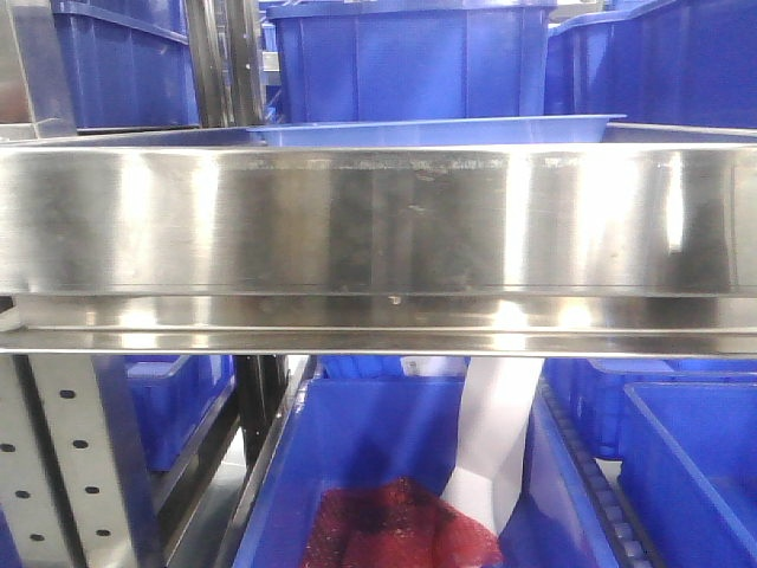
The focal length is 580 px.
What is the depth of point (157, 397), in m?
0.937
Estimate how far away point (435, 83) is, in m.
0.736
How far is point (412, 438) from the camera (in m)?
0.902
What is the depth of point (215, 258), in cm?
27.2
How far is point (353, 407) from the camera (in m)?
0.898
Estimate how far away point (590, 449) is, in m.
1.006
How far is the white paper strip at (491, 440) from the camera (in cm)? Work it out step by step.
Real span ≈ 10.8 cm
Edges: (456, 433), (526, 446)
Span in the image = √((526 - 456)² + (446 - 433)²) = 71 px
Distance = focal length × real span / span in the image = 580 × 10.8 / 71 = 88.2 cm
